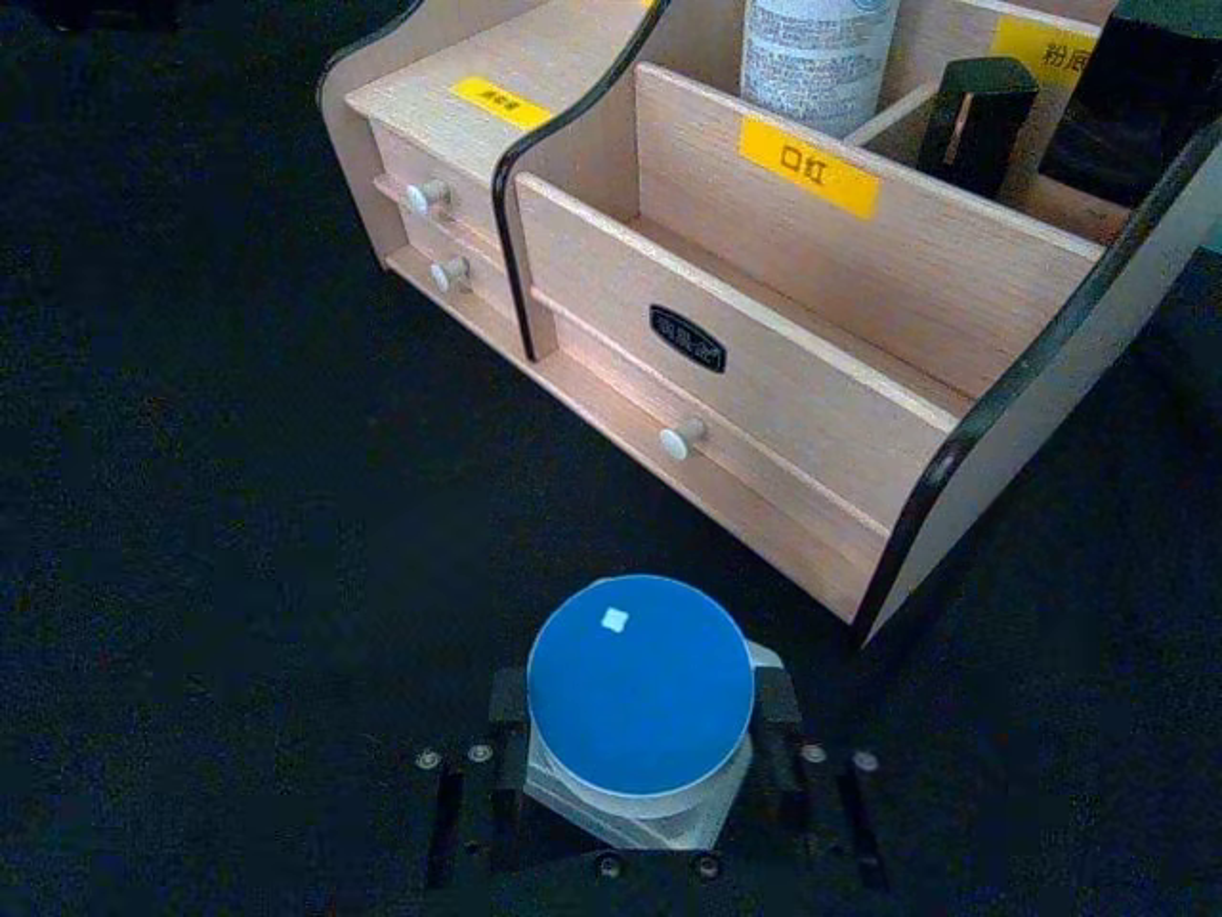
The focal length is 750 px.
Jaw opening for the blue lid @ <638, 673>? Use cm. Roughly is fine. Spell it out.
five centimetres
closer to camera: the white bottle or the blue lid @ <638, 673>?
the blue lid
